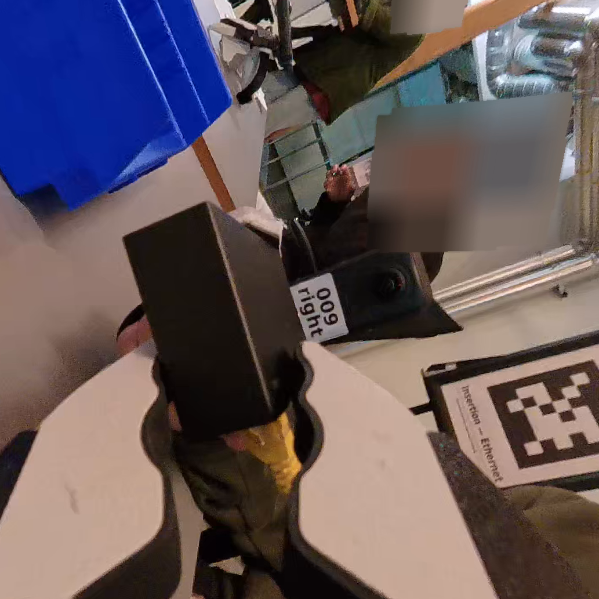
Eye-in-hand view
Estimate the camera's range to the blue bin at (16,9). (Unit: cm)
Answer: 21.6 cm
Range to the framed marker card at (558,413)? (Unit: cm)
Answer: 74.0 cm
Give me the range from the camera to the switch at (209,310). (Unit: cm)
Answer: 10.7 cm
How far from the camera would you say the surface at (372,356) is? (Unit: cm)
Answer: 416.1 cm
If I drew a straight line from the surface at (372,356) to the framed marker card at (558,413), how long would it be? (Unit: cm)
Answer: 344.8 cm
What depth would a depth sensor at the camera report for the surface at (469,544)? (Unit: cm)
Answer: 6.9 cm
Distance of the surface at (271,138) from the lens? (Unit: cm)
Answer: 342.7 cm
